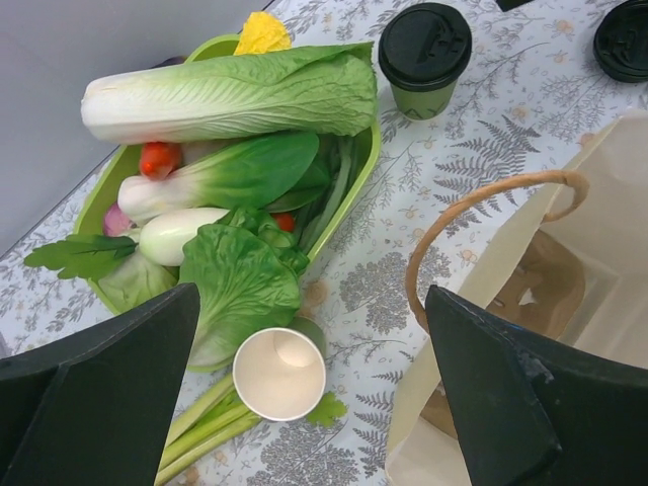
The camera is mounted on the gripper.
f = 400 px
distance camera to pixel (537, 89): 46 cm
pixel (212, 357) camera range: 39 cm
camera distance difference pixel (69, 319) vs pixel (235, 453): 9 cm
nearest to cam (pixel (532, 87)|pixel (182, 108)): pixel (182, 108)
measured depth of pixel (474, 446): 11 cm
